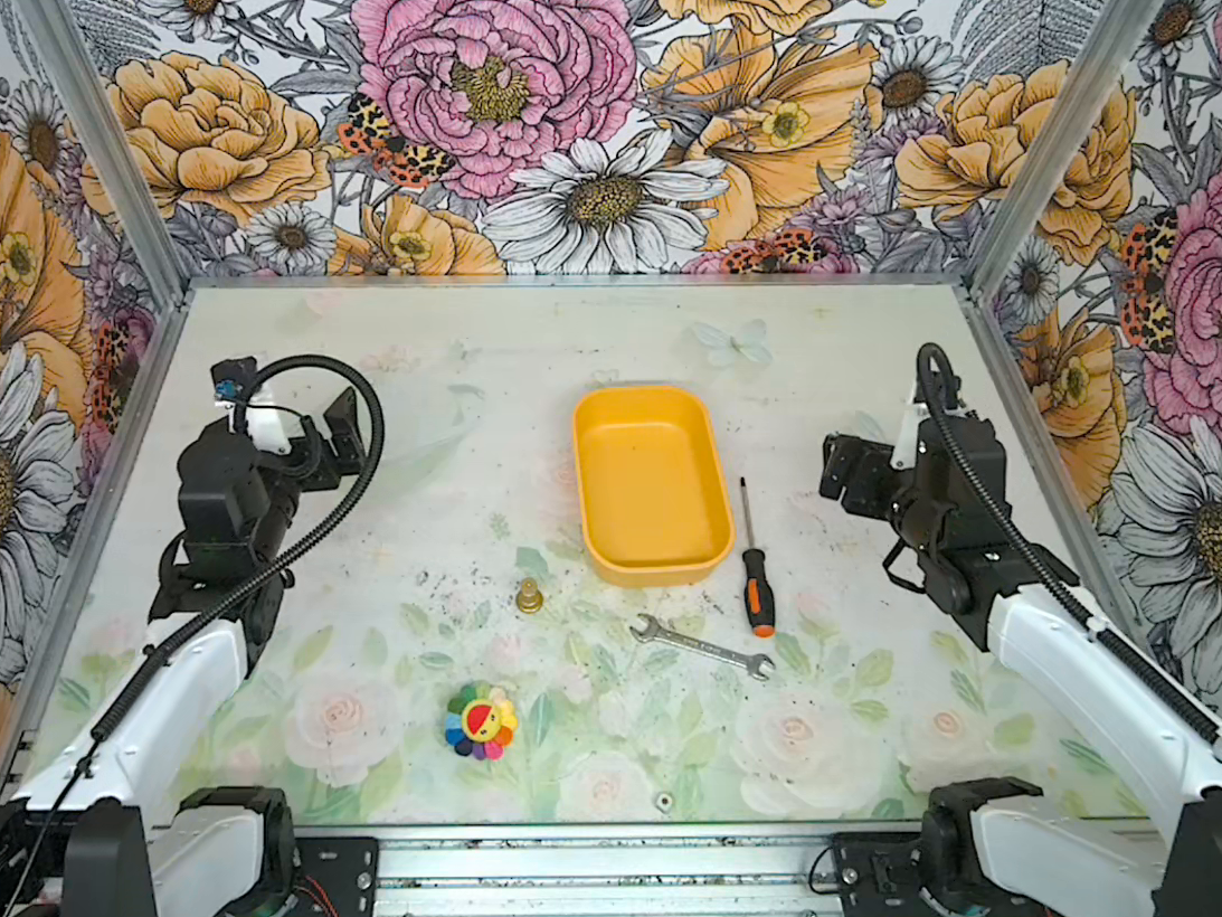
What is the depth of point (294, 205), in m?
1.178
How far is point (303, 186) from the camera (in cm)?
115.3
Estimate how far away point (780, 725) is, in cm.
84.6
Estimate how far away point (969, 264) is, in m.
1.270
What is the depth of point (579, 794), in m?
0.803
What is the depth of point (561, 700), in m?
0.860
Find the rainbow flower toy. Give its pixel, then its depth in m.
(483, 718), 0.831 m
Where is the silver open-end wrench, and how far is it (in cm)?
(651, 630), 90.8 cm
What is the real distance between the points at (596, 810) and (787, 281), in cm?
79.7
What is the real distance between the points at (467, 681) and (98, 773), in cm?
45.9
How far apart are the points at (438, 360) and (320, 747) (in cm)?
50.0
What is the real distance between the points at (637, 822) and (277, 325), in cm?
76.7
